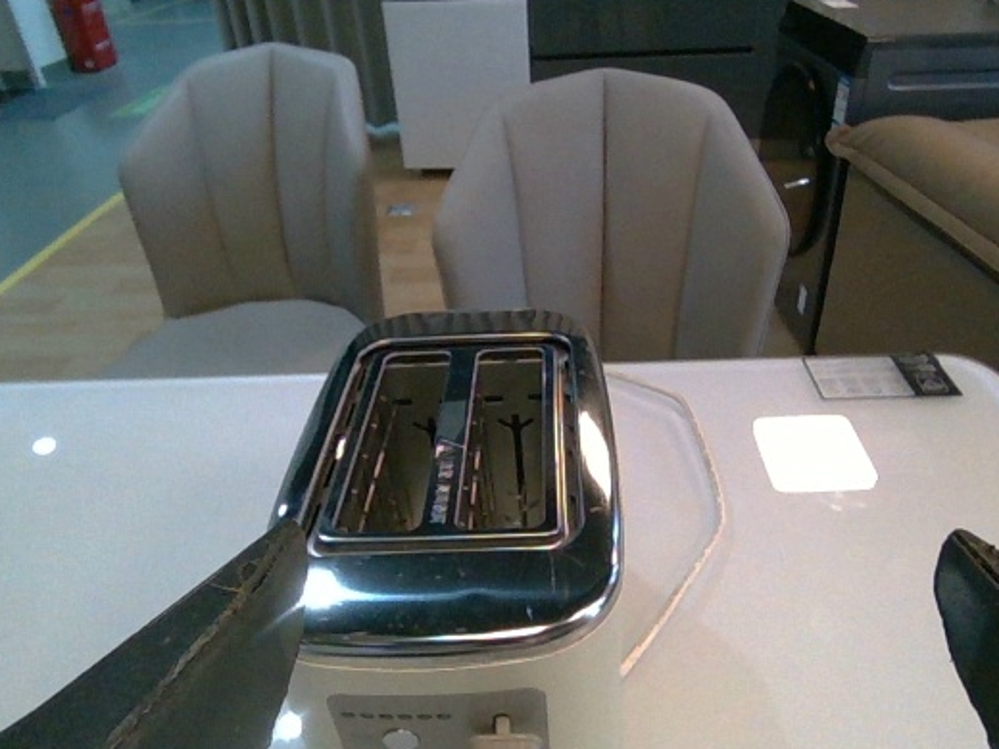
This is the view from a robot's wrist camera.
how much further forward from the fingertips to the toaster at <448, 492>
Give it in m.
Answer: 0.188
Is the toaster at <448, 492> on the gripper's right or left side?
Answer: left
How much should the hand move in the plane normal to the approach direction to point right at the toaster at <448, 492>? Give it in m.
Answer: 0.056 to the left, then 0.139 down
